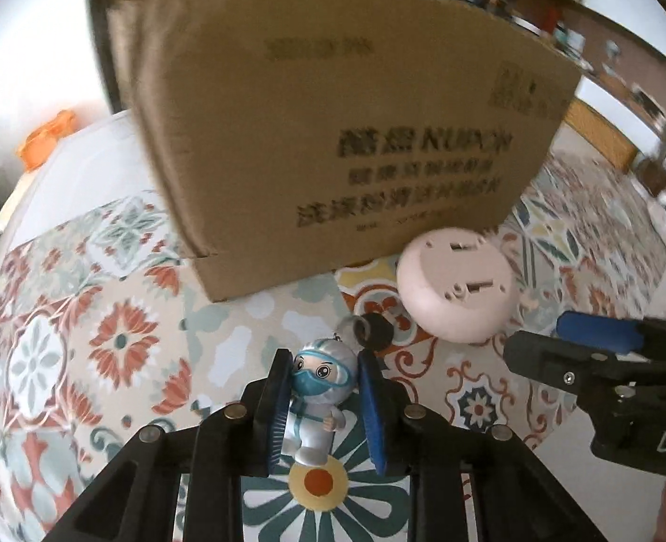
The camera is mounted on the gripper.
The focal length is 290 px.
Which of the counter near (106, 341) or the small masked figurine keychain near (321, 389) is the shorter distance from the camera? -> Comparing the counter near (106, 341) and the small masked figurine keychain near (321, 389), the smaller distance from the camera belongs to the small masked figurine keychain.
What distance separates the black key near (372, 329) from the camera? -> The z-distance from the camera to the black key near (372, 329) is 15.1 centimetres.
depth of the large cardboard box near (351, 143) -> The distance from the camera to the large cardboard box near (351, 143) comes out to 10.2 centimetres.
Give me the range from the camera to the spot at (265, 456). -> The distance from the camera to the spot at (265, 456) comes out to 6.5 centimetres.
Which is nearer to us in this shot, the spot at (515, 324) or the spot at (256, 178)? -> Of the spot at (515, 324) and the spot at (256, 178), the lower depth value goes to the spot at (256, 178).
